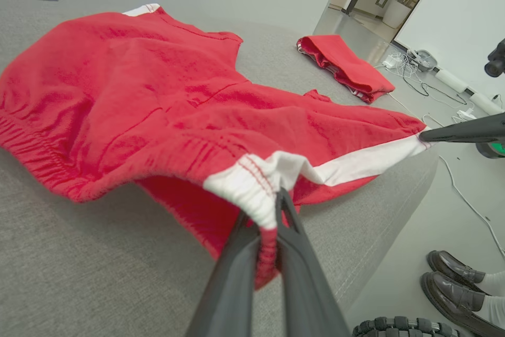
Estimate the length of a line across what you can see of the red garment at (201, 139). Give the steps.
True size ≈ 25.6 cm
Endpoints: (19, 55), (328, 198)
Apparent size = √((328 - 19)² + (198 - 55)²) = 340 px
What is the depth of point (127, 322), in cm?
12.7
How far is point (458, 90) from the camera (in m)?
2.836
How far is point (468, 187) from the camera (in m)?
1.241
